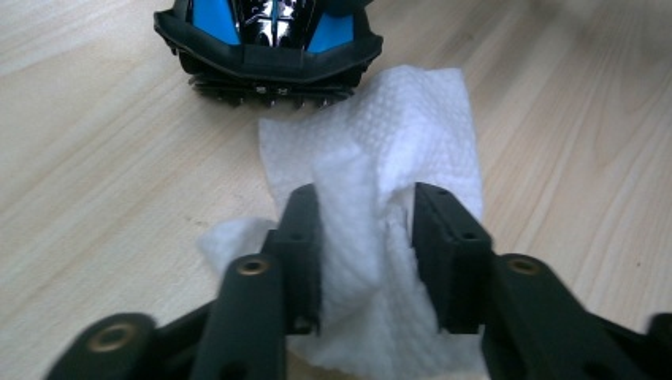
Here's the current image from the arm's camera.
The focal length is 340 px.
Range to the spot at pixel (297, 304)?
2.7 in
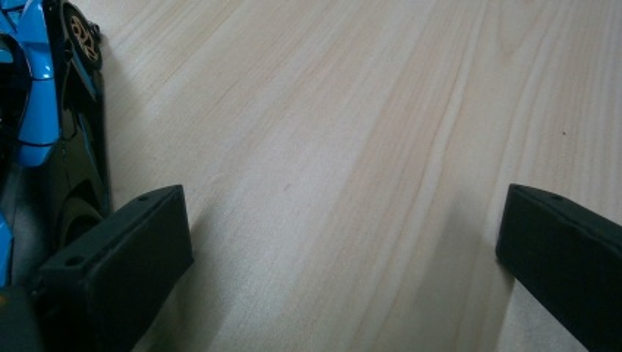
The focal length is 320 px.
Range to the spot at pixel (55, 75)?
3.8 in
